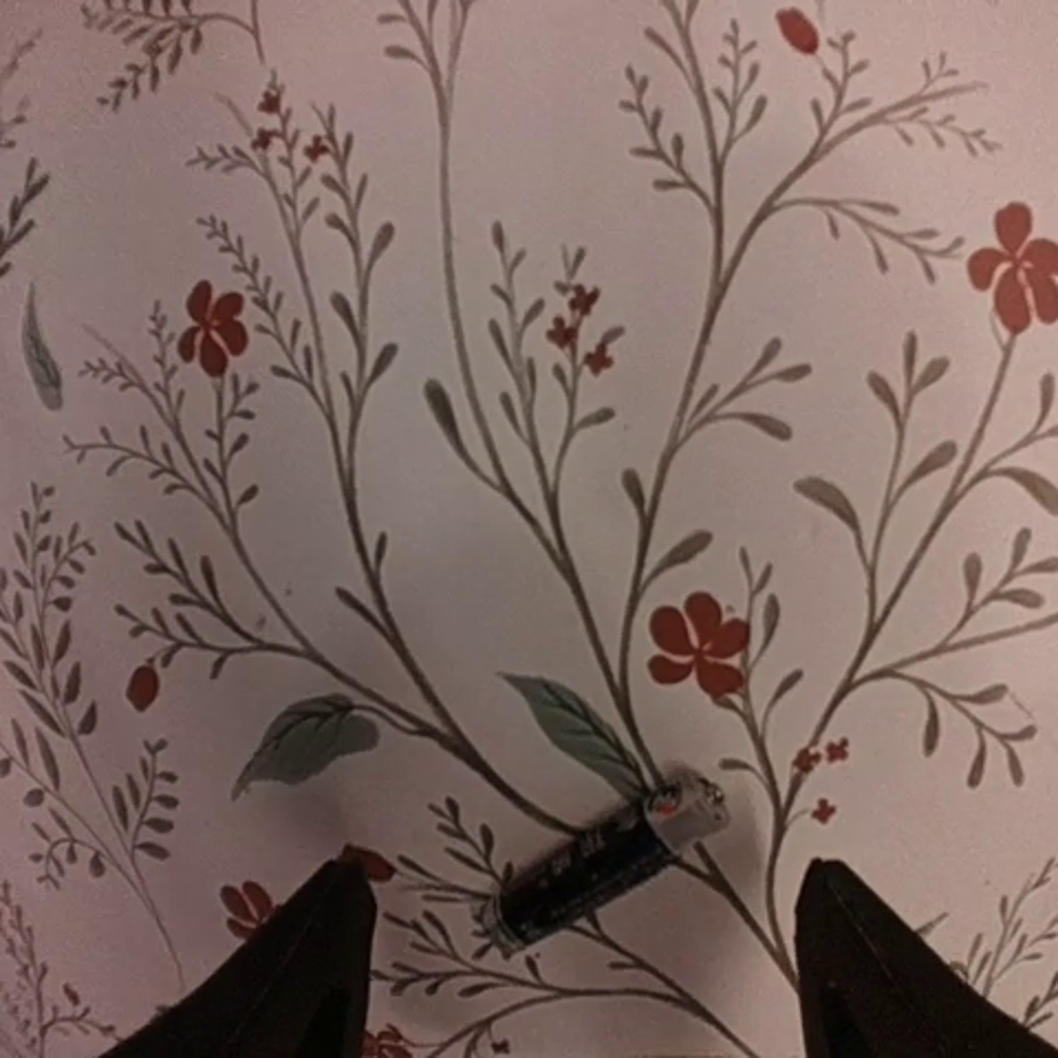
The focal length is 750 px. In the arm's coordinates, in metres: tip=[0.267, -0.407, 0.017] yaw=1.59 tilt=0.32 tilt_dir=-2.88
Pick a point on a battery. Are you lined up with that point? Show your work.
Battery: pixel (635, 843)
Spot straight below the gripper: (591, 862)
Error right in the image ~ 0.007 m
Error up in the image ~ 0.004 m
Image right, in the arm's axes = (cos(yaw), sin(yaw)) = (cos(1.59), sin(1.59)) = (-0.019, 1.000)
Image up, in the arm's axes = (-sin(yaw), cos(yaw)) = (-1.000, -0.019)
Move = error right * image right + error up * image up = 0.007 * (-0.019, 1.000) + 0.004 * (-1.000, -0.019) = (-0.004, 0.007) m
New position = tip + move = (0.267, -0.407) + (-0.004, 0.007) = (0.263, -0.400) m
Distance to move = sqrt((-0.004)**2 + 0.007**2) = 0.008 m
Lined up (within 0.02 m)? 0.008 < 0.02, so yes
